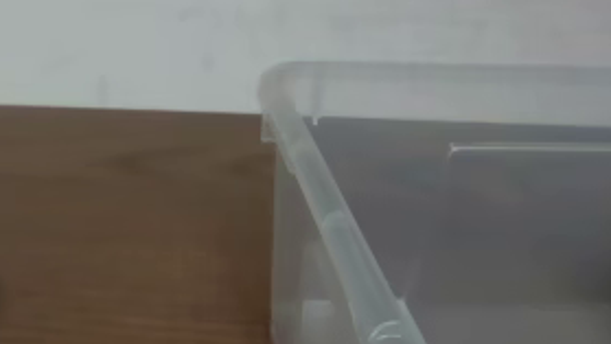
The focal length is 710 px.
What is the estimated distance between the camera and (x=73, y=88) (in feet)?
1.873

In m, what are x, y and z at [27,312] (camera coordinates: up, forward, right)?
(-0.074, 0.353, -0.147)

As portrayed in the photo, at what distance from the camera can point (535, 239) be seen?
1.301 feet

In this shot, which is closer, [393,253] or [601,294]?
[393,253]

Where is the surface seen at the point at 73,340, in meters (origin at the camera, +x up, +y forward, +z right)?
(-0.085, 0.341, -0.117)

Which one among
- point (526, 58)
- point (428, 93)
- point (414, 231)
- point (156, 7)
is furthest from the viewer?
point (526, 58)

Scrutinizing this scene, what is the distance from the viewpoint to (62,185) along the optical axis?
1.555 feet

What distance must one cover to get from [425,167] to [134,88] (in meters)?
0.301

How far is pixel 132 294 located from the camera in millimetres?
381

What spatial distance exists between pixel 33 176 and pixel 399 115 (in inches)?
10.68

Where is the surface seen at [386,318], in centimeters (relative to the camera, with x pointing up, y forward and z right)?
(-3.7, 18.1, 1.9)

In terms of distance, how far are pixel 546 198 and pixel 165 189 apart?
23.7 centimetres

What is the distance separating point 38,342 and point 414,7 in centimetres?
38.8

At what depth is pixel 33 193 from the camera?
460mm

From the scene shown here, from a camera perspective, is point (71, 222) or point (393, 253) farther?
point (71, 222)

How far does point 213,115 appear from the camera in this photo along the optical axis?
0.607 meters

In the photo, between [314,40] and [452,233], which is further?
[314,40]

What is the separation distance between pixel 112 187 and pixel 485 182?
244mm

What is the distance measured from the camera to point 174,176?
50.7cm

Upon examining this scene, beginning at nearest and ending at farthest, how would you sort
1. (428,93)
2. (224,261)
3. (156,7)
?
(428,93)
(224,261)
(156,7)

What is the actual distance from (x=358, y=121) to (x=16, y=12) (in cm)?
32.9

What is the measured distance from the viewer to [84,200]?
0.460 m

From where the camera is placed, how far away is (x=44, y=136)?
53.5cm
